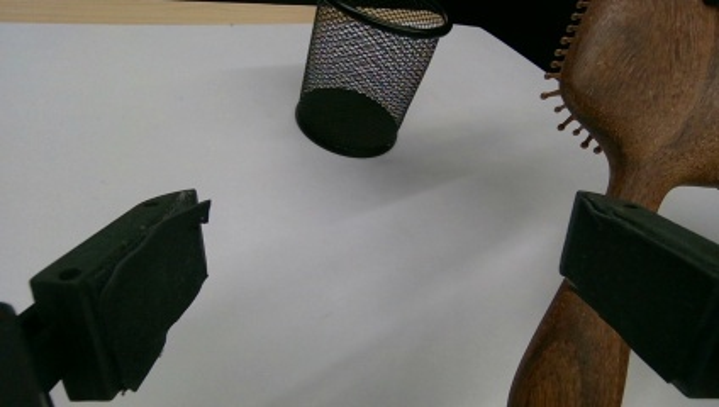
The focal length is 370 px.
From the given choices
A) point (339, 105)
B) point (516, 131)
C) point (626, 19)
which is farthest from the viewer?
point (516, 131)

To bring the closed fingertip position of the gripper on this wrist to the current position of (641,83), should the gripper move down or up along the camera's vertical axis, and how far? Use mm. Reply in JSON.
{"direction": "up", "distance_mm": 50}

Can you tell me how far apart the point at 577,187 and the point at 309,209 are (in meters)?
0.252

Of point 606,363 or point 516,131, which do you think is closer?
point 606,363

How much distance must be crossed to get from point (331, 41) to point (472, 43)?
350 mm

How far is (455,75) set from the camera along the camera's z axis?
1.374ft

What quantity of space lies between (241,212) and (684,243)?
7.46 inches

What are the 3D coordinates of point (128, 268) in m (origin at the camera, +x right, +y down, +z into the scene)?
(-0.038, 0.011, 0.061)

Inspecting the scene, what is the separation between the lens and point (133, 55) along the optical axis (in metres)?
0.280

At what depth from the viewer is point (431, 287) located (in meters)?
0.210

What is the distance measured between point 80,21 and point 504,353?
0.403 m

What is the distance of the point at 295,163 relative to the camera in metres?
0.248

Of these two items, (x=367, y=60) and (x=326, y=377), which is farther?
(x=367, y=60)

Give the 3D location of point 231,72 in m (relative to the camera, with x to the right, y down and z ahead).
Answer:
(-0.104, -0.108, 0.302)

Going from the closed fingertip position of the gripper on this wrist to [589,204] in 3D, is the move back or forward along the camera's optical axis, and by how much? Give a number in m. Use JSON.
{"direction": "back", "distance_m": 0.033}

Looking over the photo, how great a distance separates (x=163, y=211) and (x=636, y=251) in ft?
0.304

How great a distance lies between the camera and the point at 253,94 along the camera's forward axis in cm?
28.8

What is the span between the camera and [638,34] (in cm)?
13.7

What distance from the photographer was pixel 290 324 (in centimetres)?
17.2

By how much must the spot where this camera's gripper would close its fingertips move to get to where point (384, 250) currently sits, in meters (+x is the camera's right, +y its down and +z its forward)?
(0.005, 0.022, 0.106)

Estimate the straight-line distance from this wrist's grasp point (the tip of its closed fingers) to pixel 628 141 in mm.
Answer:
92

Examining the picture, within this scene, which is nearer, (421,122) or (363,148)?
(363,148)

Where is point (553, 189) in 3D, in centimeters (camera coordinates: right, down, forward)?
(17.0, -1.2, 31.7)

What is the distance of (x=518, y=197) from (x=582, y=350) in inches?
8.54

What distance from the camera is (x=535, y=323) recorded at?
21.4 centimetres

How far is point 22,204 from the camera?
0.173m

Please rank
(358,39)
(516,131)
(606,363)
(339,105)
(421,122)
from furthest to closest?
(516,131), (421,122), (339,105), (358,39), (606,363)
